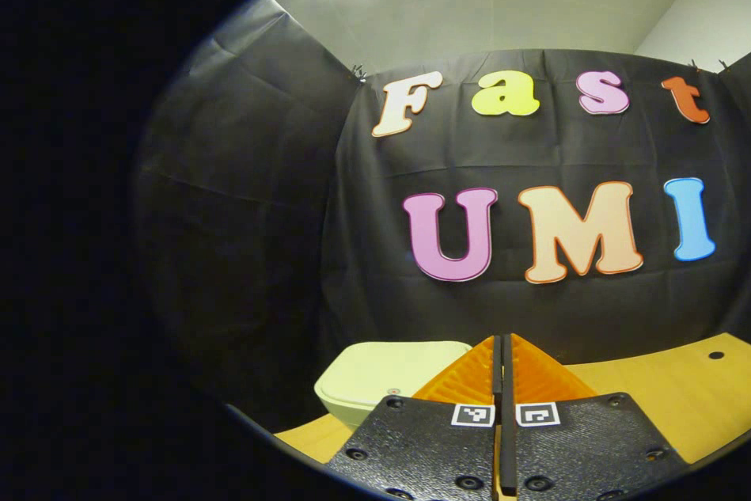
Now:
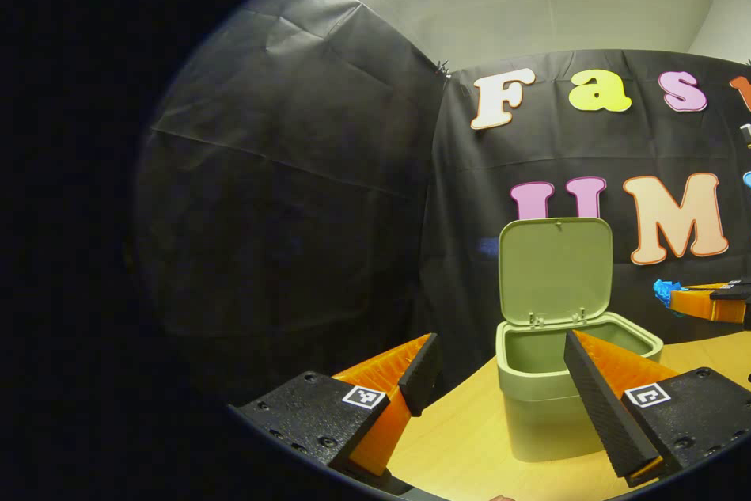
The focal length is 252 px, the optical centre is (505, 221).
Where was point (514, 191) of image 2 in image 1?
[407, 203]
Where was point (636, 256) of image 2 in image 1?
[531, 275]
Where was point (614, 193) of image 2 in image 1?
[508, 205]
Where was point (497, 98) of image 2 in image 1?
[401, 103]
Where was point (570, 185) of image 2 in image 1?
[460, 197]
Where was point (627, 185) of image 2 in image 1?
[522, 197]
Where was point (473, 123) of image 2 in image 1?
[374, 131]
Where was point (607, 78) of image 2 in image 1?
[517, 80]
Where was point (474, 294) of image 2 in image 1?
[372, 310]
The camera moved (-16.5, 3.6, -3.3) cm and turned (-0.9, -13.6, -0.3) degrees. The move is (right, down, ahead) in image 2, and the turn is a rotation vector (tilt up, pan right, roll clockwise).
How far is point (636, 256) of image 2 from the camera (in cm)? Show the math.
In image 1: (531, 275)
Lens distortion: too large to triangulate
Estimated depth ≈ 68.7 cm
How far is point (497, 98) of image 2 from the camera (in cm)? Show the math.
In image 1: (401, 103)
Lens distortion: too large to triangulate
Estimated depth ≈ 93.6 cm
